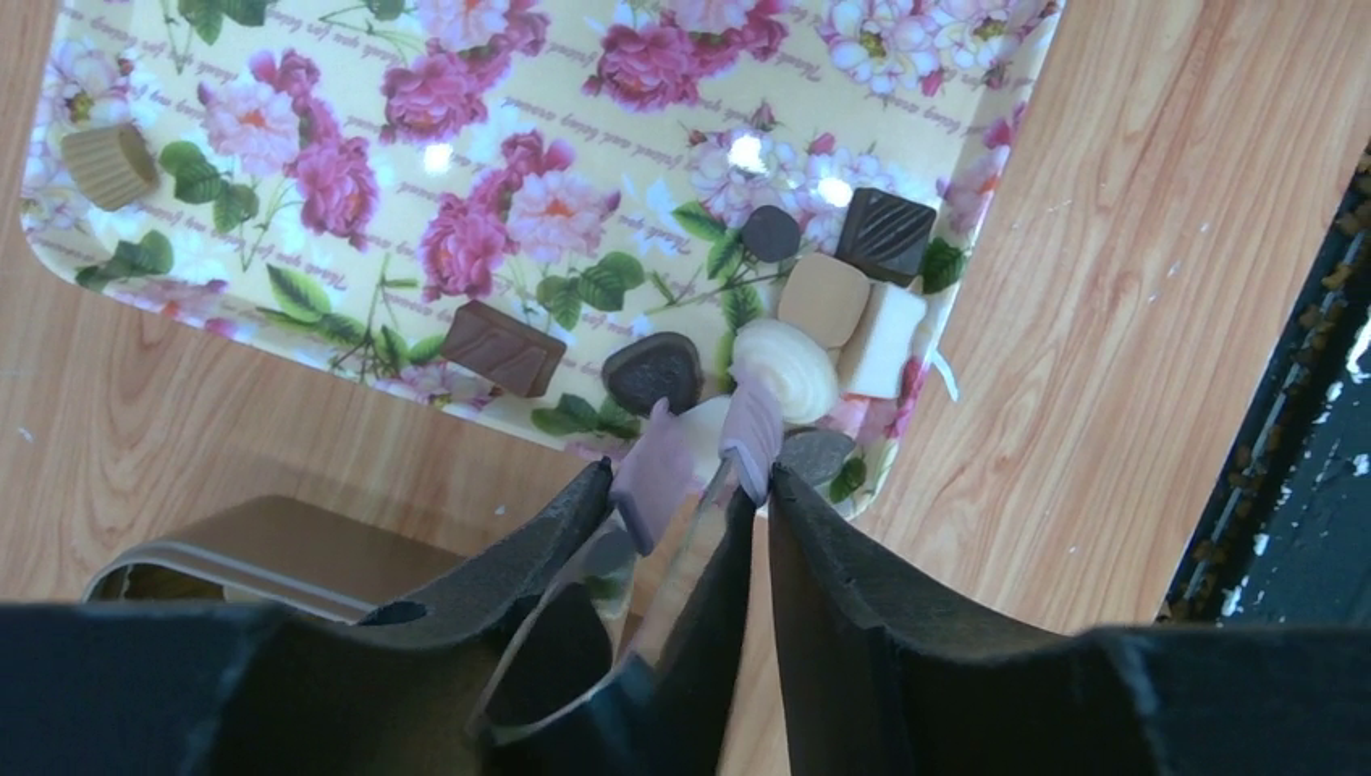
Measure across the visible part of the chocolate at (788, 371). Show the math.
True size ≈ 3.8 cm
Edge pixels: (741, 330), (830, 408)
Size in the image = √((830 − 741)² + (408 − 330)²) = 118 px
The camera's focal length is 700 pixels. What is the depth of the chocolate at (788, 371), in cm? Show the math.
Depth = focal length × true size / size in the image = 700 × 3.8 / 118 = 22.5 cm
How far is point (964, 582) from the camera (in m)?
0.25
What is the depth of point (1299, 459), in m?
0.24
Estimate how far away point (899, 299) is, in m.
0.22
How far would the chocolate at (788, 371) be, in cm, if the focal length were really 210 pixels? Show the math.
Depth = focal length × true size / size in the image = 210 × 3.8 / 118 = 6.8 cm
